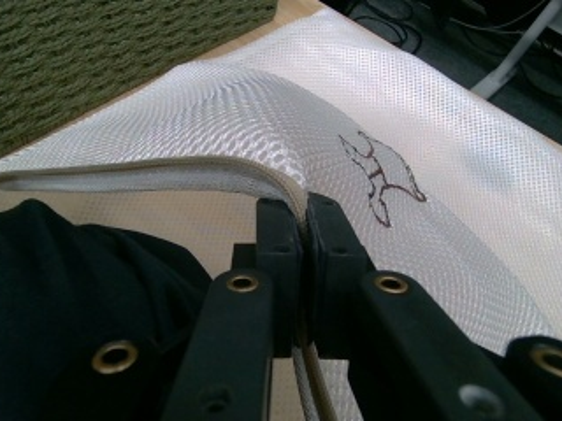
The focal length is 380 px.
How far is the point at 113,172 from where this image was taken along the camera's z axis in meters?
0.141

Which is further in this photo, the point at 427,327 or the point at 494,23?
the point at 494,23

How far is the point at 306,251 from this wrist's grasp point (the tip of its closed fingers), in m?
0.019

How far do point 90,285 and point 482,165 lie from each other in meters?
0.324

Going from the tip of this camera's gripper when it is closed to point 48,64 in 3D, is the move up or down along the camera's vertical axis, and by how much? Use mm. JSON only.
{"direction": "up", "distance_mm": 106}

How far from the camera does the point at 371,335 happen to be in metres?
0.067

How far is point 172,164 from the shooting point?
0.440ft

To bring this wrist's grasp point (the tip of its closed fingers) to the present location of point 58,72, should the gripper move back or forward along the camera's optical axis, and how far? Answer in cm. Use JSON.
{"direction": "forward", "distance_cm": 14.7}

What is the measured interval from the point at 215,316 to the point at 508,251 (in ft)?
0.953

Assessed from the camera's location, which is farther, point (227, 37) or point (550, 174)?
point (227, 37)

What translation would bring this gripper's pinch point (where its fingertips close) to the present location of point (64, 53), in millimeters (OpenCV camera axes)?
(-152, -115, 141)

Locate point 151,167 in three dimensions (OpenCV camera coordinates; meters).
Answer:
(-0.047, -0.016, 0.137)

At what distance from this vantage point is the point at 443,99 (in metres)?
0.353

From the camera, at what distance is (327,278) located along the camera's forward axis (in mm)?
81

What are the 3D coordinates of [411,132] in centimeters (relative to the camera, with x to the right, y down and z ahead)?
(11.4, -6.8, 33.9)

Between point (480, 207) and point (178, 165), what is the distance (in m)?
0.260

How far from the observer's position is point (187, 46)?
0.340m

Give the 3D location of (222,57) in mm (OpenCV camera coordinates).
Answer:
(-57, -147, 363)

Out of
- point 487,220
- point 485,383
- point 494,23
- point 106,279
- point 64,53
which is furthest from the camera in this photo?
point 494,23

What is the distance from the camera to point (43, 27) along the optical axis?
233 millimetres

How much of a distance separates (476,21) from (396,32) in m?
0.357

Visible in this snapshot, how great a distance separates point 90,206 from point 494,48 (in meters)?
1.809

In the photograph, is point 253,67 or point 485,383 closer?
point 485,383

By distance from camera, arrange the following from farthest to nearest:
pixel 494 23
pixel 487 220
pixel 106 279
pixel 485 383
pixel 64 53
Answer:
pixel 494 23 → pixel 487 220 → pixel 64 53 → pixel 106 279 → pixel 485 383

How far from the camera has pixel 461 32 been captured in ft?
5.387

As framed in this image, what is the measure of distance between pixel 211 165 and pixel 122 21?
21.1 centimetres

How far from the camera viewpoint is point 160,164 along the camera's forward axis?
13.5 centimetres
